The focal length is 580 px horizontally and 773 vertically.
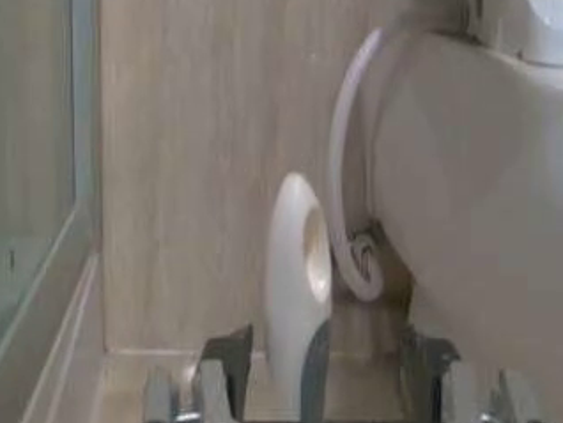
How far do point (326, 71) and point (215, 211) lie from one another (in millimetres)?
216

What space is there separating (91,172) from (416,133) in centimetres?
45.1

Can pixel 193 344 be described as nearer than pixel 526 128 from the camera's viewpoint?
No

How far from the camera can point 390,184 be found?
64.8 cm

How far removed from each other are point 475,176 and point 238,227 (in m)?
0.419

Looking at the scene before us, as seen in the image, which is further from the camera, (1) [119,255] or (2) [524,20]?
(1) [119,255]

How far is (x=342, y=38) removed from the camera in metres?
0.791

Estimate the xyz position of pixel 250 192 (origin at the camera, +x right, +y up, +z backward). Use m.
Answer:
(-0.045, 0.023, -0.820)

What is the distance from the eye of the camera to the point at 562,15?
16.85 inches

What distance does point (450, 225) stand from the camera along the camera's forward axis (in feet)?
1.697

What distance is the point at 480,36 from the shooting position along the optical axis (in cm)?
50.8

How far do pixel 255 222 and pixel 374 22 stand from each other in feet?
0.889

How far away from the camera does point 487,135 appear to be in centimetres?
45.9

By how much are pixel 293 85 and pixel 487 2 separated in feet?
1.129

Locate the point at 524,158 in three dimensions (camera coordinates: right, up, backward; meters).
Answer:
(0.180, 0.030, -0.417)

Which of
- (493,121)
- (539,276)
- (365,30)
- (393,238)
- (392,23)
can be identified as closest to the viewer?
(539,276)

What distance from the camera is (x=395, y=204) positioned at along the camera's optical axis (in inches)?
25.16

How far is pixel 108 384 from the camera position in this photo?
0.801 metres

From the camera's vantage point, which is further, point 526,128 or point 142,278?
point 142,278

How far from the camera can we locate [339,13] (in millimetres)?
783

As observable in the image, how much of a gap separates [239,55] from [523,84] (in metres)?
0.441

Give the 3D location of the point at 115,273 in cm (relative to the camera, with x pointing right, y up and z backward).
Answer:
(-23.3, -6.3, -82.1)

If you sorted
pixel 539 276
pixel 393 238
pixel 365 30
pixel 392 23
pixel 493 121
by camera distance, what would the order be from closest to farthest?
pixel 539 276, pixel 493 121, pixel 392 23, pixel 393 238, pixel 365 30
